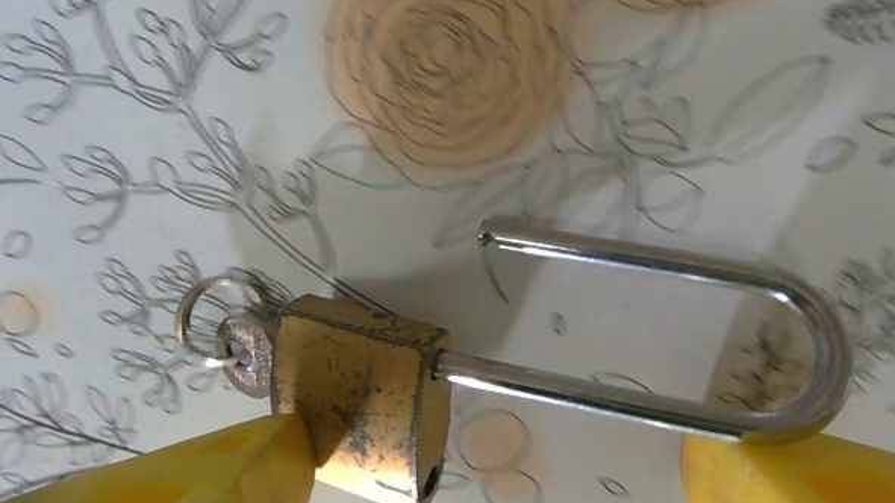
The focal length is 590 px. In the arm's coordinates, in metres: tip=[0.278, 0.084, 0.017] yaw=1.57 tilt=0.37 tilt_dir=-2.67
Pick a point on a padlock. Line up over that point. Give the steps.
Padlock: pixel (364, 420)
Where the gripper would land: (503, 420)
Gap right in the image ≈ -0.020 m
Gap up in the image ≈ 0.004 m
Image right, in the arm's axes = (cos(yaw), sin(yaw)) = (cos(1.57), sin(1.57)) = (0.001, 1.000)
Image up, in the arm's axes = (-sin(yaw), cos(yaw)) = (-1.000, 0.001)
Move = gap right * image right + gap up * image up = -0.020 * (0.001, 1.000) + 0.004 * (-1.000, 0.001) = (-0.004, -0.020) m
New position = tip + move = (0.278, 0.084) + (-0.004, -0.020) = (0.274, 0.064) m
Length of the move = sqrt((-0.004)^2 + (-0.020)^2) = 0.02040 m
Already lined up (within 0.02 m)? 0.02040 >= 0.02, so no
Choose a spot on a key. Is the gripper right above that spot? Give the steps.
Key: pixel (247, 359)
Where the gripper would land: (503, 420)
Gap right in the image ≈ -0.046 m
Gap up in the image ≈ 0.009 m
Image right, in the arm's axes = (cos(yaw), sin(yaw)) = (cos(1.57), sin(1.57)) = (0.001, 1.000)
Image up, in the arm's axes = (-sin(yaw), cos(yaw)) = (-1.000, 0.001)
Move = gap right * image right + gap up * image up = -0.046 * (0.001, 1.000) + 0.009 * (-1.000, 0.001) = (-0.009, -0.046) m
New position = tip + move = (0.278, 0.084) + (-0.009, -0.046) = (0.269, 0.038) m
Length of the move = sqrt((-0.009)^2 + (-0.046)^2) = 0.047 m
Lined up (within 0.02 m)? 0.047 >= 0.02, so no
